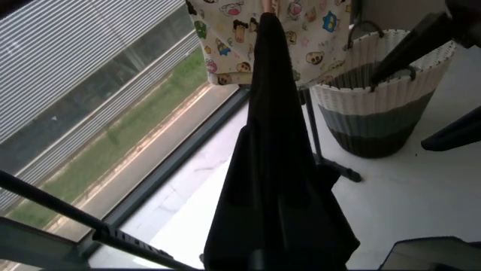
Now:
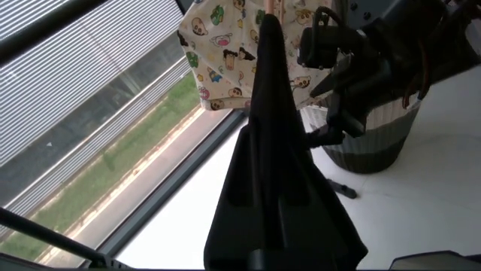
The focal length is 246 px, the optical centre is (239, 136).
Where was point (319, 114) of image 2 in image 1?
[328, 95]
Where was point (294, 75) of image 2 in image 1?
[307, 51]
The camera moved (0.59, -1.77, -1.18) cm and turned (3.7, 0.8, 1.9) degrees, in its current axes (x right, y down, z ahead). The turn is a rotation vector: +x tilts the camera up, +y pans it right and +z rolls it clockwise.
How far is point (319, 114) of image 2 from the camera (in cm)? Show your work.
Same point in image 1: (328, 95)
Lens distortion: small
Corrected for the turn = (328, 95) rotated by (-3.7, -0.8, -1.9) degrees = (322, 109)
Disparity in y = 109 - 114 = -5 px, too small to triangulate
Depth by eye ≈ 76.2 cm
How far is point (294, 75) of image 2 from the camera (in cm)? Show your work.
Same point in image 1: (307, 51)
Lens distortion: small
Corrected for the turn = (307, 51) rotated by (-3.7, -0.8, -1.9) degrees = (299, 67)
Disparity in y = 67 - 75 = -8 px, too small to triangulate
Depth by eye ≈ 60.3 cm
